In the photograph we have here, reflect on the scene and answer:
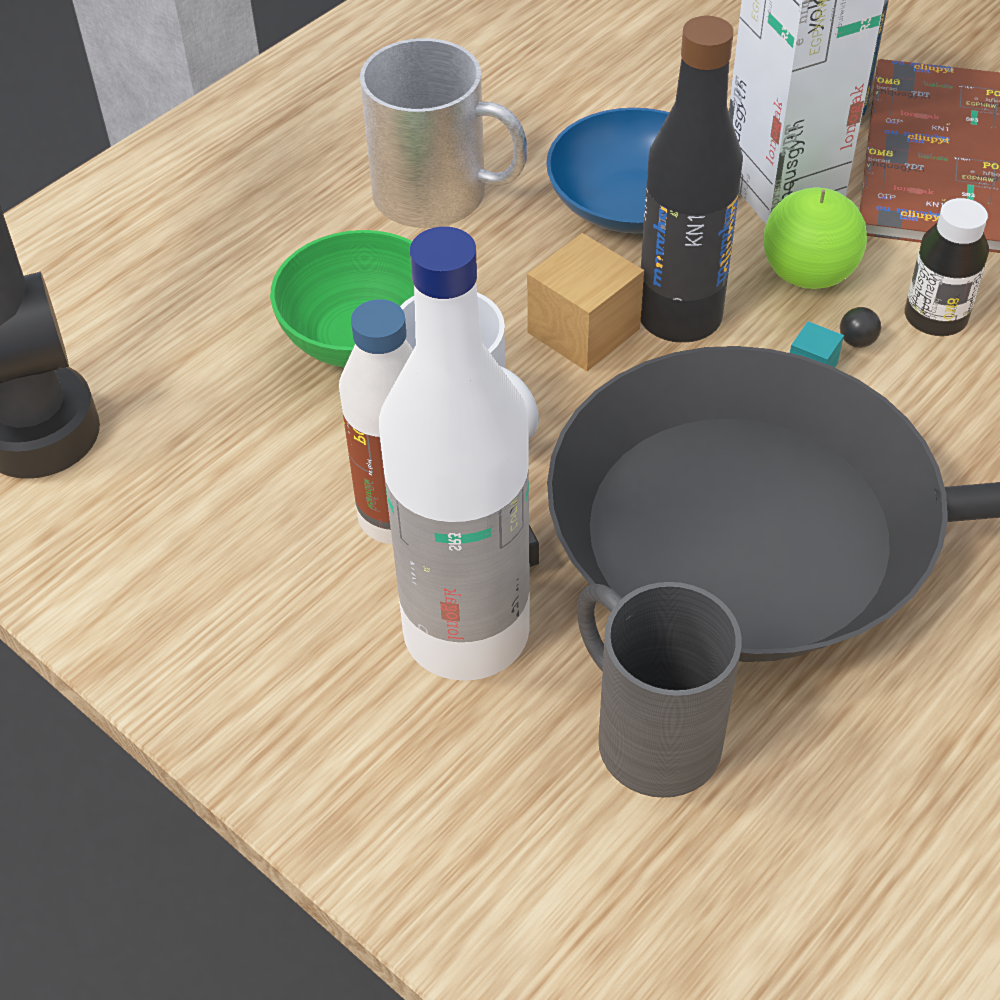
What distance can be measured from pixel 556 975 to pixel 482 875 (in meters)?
0.068

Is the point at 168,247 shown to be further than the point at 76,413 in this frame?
Yes

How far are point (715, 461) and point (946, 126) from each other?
0.391m

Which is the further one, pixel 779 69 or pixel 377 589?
pixel 779 69

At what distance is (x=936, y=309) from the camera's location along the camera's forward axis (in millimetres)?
1066

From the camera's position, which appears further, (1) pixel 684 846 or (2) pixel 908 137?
(2) pixel 908 137

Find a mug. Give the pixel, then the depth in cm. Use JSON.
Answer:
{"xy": [430, 143], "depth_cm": 110.5}

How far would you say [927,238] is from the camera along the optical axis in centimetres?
104.6

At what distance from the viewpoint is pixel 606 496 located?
0.994 meters

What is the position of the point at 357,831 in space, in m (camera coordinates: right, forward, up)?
(-0.078, 0.854, -0.181)

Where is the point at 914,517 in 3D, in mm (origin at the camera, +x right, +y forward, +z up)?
(253, 953, -11)

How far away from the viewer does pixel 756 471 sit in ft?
3.297

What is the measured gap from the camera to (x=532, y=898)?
2.714ft

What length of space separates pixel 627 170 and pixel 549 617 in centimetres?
41.8

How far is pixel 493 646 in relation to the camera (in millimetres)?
893

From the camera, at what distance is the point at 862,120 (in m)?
1.236

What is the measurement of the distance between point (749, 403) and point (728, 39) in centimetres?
23.7

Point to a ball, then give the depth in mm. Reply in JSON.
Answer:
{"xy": [860, 327], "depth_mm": 1058}

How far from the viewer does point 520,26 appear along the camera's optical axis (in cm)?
132.5
